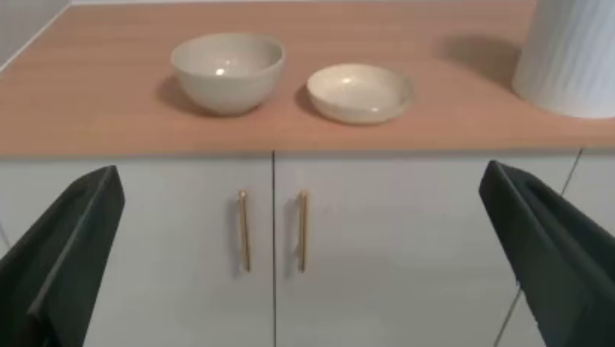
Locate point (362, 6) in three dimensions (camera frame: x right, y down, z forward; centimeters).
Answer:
(11.1, -34.5, 104.7)

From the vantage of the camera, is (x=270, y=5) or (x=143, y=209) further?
(x=270, y=5)

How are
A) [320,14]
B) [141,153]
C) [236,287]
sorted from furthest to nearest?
[320,14] → [236,287] → [141,153]

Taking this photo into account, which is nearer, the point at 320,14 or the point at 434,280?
the point at 434,280

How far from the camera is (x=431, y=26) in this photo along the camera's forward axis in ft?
3.129

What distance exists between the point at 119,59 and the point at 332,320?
0.553 m

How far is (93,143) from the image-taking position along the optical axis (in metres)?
0.554

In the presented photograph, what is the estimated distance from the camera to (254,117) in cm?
61.4

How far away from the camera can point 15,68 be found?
726mm

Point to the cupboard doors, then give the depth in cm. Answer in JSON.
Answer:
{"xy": [180, 256], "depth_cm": 70.8}

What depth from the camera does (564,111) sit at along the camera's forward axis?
65.2 centimetres

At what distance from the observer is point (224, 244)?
2.299 feet

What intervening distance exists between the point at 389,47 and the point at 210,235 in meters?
0.440

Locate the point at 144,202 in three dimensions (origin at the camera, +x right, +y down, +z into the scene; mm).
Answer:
(-218, 38, 639)

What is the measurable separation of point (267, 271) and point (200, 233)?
0.417 ft

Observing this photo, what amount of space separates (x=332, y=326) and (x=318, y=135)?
15.39 inches

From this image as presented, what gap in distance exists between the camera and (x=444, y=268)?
75.5cm

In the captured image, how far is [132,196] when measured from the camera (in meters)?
0.628

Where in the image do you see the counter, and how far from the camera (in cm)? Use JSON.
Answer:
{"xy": [90, 68], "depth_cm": 73.1}
